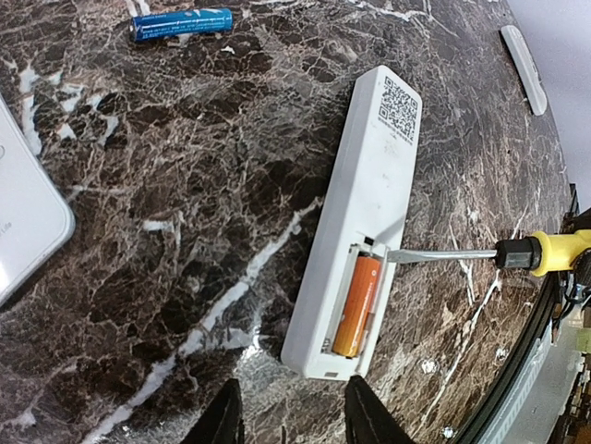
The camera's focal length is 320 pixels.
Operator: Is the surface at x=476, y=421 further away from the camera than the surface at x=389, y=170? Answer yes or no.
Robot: Yes.
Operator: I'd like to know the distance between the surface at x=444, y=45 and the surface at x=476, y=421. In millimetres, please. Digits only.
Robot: 339
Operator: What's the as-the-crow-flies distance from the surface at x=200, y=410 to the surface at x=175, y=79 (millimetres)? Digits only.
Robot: 133
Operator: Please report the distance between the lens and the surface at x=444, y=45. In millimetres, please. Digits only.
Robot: 216
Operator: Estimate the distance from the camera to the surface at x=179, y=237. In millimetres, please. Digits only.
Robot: 111
